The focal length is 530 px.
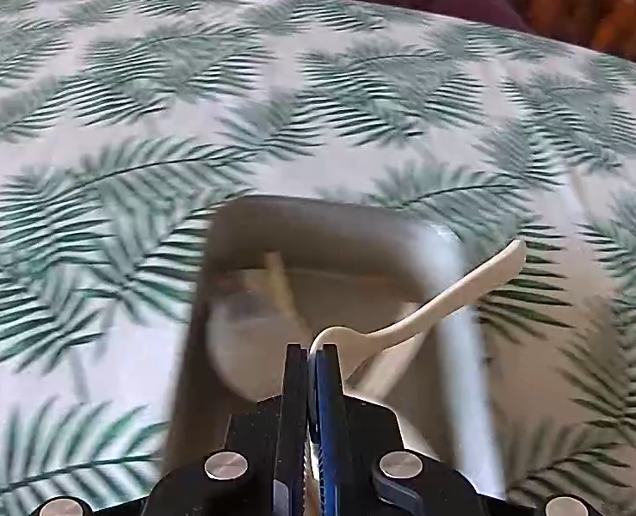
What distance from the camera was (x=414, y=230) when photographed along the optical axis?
0.265m

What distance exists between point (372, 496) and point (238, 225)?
0.195m

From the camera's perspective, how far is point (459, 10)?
3.084ft

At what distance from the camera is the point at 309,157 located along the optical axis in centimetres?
37.1

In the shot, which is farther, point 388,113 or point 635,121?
point 635,121

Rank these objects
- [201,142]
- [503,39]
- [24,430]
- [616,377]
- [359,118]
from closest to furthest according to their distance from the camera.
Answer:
[24,430], [616,377], [201,142], [359,118], [503,39]

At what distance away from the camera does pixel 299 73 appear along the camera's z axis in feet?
1.489

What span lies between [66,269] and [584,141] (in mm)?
453

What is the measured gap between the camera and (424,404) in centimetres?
25.1

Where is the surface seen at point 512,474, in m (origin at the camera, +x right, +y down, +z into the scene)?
(0.095, 0.107, 0.232)

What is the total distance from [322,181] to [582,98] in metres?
0.358

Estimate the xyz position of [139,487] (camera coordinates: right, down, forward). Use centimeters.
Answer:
(-7.6, 10.0, 20.5)

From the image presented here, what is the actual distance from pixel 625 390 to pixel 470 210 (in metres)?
0.162

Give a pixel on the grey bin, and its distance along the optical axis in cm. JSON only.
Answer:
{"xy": [472, 384], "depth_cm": 21.0}

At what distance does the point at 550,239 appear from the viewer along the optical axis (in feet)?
1.151

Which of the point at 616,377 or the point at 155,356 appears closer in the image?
the point at 155,356

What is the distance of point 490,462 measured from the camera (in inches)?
7.15

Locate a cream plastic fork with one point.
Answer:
(434, 311)

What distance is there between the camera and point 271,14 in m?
0.538
